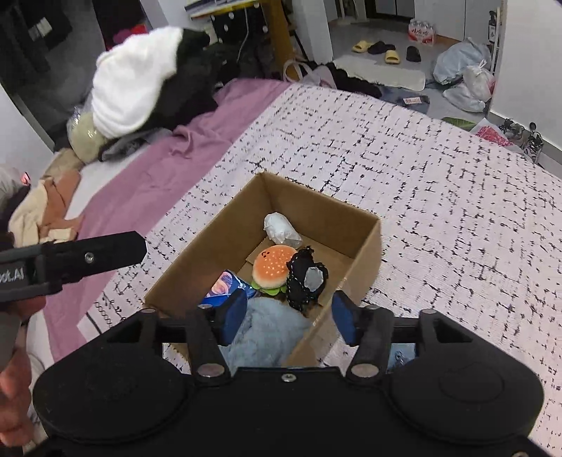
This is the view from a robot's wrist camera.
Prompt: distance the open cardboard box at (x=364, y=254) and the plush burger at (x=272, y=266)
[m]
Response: 0.106 m

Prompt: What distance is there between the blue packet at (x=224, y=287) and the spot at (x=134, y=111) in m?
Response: 0.553 m

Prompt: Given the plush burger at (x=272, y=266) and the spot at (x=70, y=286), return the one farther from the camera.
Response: The spot at (x=70, y=286)

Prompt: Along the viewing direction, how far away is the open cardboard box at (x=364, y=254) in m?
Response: 0.211 m

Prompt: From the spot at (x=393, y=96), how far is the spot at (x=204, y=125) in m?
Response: 1.115 m

